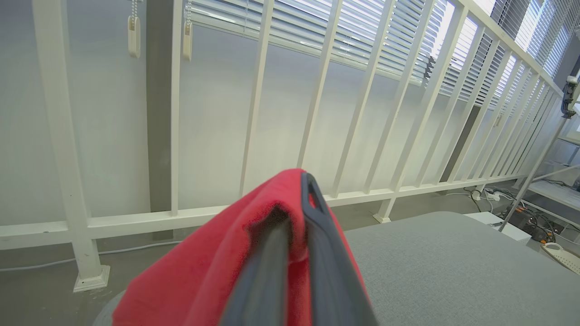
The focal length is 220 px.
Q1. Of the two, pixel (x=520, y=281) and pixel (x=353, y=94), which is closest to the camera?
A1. pixel (x=520, y=281)

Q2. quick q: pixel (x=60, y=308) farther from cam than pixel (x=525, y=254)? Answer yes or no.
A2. no

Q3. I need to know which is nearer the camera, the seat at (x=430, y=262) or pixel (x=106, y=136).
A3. the seat at (x=430, y=262)

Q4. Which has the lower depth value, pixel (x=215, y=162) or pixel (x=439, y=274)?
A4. pixel (x=439, y=274)

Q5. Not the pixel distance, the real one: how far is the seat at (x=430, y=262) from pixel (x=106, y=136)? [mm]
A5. approximately 907 mm

